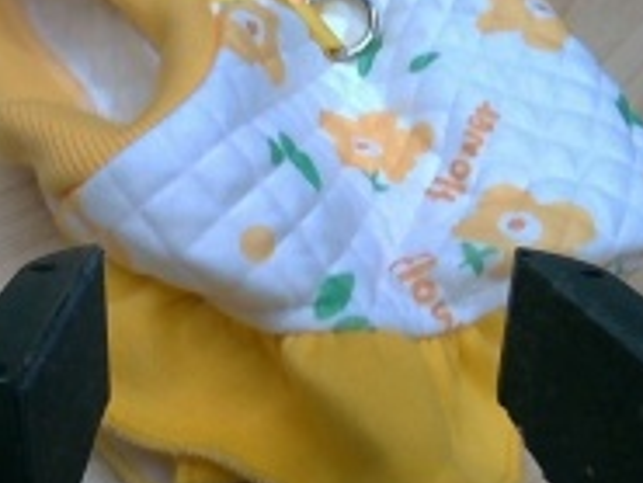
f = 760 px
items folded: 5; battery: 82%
1. At what distance from the camera does the point at column 589, row 328 appear in inches? Number only.
3.3
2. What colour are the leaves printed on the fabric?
Green
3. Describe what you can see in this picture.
A quilted, flower-patterned garment with yellow ribbed trim, a yellow skirt-like part and a metal ring lies on a pale wooden surface between two dark gripper fingers.
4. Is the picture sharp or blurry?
Somewhat blurry
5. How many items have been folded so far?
5 items
6. please estimate depth for the garment seen at column 366, row 140
Measure in inches. Number only.
7.5
